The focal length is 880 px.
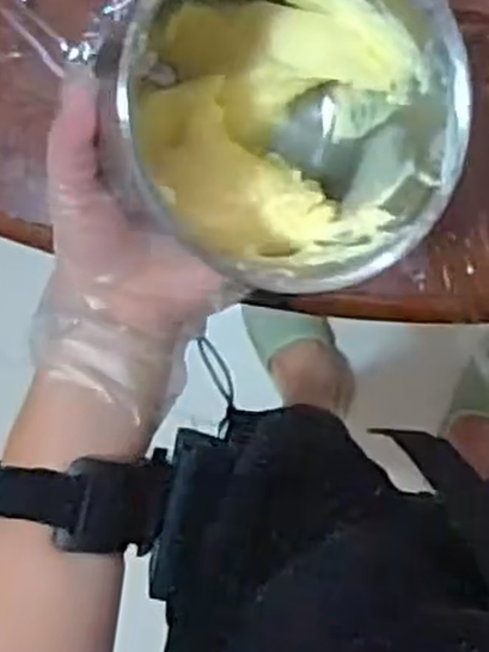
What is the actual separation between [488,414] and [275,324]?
0.307 metres

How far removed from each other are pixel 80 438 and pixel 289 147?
16.3 centimetres

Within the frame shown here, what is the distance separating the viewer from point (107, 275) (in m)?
0.389

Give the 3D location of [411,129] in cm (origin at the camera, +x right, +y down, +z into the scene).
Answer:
(6.9, -8.0, 35.3)

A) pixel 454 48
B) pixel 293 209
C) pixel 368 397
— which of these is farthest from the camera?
pixel 368 397

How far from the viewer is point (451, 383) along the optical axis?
121.1 cm

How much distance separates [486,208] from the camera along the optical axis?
493 mm

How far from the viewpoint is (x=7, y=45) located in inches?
20.71

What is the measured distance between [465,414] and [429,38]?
893mm

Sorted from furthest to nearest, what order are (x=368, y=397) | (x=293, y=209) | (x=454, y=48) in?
(x=368, y=397) → (x=293, y=209) → (x=454, y=48)

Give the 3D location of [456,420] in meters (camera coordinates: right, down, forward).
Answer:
(0.274, 0.120, 1.167)

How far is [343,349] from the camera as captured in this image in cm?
122.1

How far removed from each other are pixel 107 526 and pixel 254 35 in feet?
0.707

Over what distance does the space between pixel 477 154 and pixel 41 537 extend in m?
0.302

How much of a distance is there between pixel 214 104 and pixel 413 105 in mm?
82

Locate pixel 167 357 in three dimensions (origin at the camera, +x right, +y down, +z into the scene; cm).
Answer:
(-3.4, 1.3, 40.2)

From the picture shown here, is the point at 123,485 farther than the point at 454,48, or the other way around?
the point at 123,485

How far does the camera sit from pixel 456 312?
0.505 meters

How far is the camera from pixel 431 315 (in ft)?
1.669

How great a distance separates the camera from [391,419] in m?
1.230

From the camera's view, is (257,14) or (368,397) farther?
(368,397)

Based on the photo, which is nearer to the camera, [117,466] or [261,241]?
[261,241]

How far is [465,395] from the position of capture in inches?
47.60
